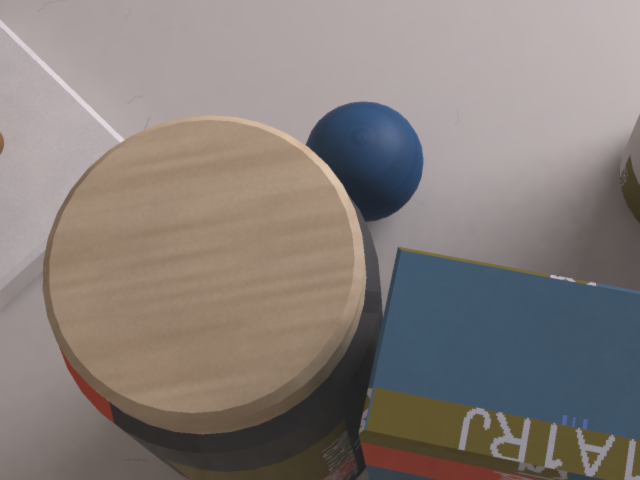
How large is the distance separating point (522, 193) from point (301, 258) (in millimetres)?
175

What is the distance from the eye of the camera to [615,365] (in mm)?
208

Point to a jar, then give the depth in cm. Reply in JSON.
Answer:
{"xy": [219, 301], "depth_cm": 24.7}

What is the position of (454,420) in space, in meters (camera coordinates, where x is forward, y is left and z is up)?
(0.207, -0.023, -0.031)

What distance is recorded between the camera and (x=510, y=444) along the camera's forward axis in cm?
20.5

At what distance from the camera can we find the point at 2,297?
399mm

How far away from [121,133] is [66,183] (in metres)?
0.03

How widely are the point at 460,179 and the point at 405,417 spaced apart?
0.692 ft

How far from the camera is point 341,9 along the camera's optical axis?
0.43 m

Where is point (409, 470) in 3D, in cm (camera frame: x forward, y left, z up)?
(23.6, -1.8, -4.6)

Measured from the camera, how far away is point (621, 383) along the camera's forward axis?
207 millimetres

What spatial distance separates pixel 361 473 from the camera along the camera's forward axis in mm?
373

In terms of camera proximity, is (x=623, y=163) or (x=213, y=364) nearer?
(x=213, y=364)

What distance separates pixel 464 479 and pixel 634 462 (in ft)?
0.13

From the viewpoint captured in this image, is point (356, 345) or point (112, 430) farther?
point (112, 430)

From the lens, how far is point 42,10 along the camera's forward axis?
1.457 ft

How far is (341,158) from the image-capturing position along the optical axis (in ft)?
1.23
